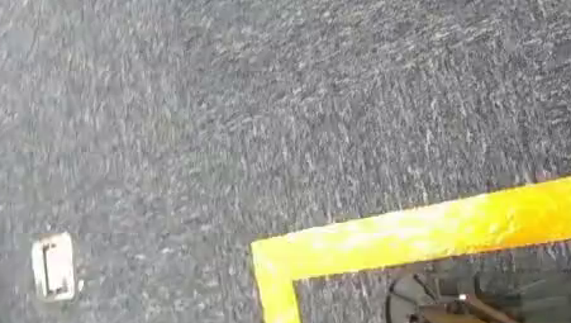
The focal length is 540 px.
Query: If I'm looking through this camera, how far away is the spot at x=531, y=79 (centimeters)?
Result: Close to 54.2 centimeters.
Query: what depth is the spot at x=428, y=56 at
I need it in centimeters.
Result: That's 60.5 centimeters.
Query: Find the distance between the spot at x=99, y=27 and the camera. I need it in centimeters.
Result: About 95.8 centimeters from the camera.
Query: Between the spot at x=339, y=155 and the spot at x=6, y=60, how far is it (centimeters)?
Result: Estimated: 84.5 centimeters.
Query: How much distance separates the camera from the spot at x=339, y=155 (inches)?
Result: The camera is 25.9 inches from the spot at x=339, y=155.
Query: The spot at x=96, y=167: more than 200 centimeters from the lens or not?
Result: No.
